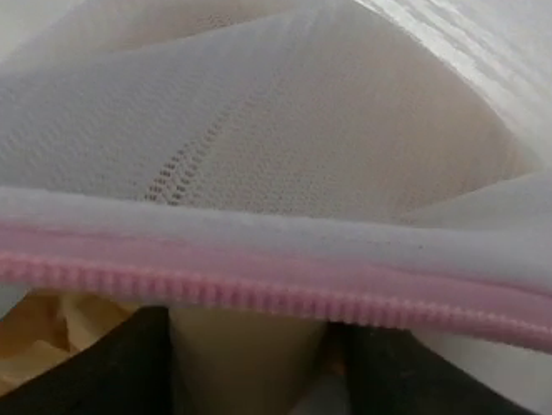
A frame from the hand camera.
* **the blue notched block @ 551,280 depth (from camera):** Not in frame.
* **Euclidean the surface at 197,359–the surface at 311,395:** 0.030 m.
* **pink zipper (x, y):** 250,294
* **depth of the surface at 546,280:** 0.096 m.
